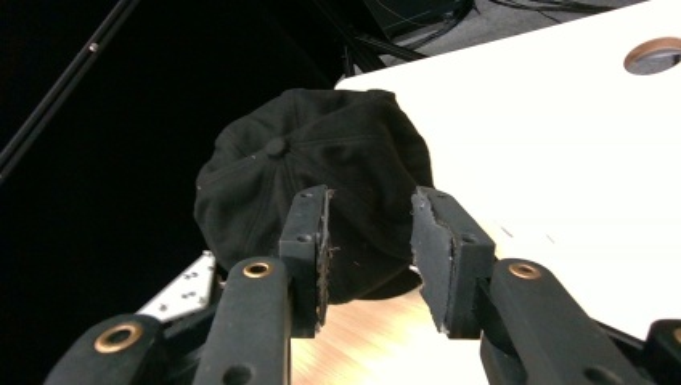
What distance is the spot at <662, 307> from the camera at?
A: 103.4 centimetres
B: 26.8 centimetres
C: 42.0 centimetres
D: 65.9 centimetres
B: 26.8 centimetres
Please compute the straight-line distance between the spot at <662, 307> and the spot at <143, 202>.
A: 191.0 centimetres
B: 52.2 centimetres
C: 80.4 centimetres
D: 123.9 centimetres
D: 123.9 centimetres
Depth difference? the spot at <453, 42> vs. the spot at <151, 275>.
A: 52.7 centimetres
B: 118.6 centimetres
C: 35.1 centimetres
D: 79.0 centimetres
C: 35.1 centimetres
